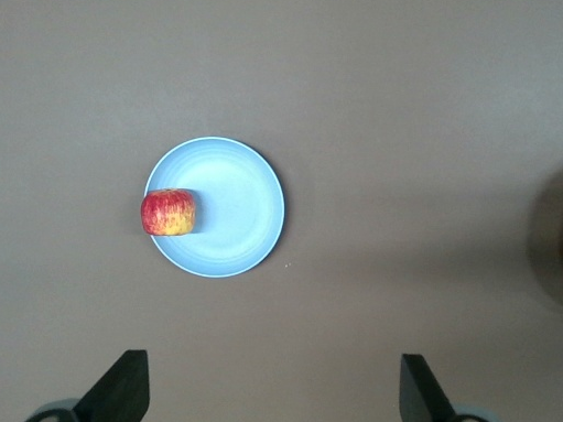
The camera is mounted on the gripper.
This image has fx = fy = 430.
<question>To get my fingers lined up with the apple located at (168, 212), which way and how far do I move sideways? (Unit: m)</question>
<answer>0.166m to the left.</answer>
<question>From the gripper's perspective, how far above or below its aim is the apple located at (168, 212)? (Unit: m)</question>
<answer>0.034m up.</answer>
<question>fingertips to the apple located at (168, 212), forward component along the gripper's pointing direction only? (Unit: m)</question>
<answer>0.398m.</answer>
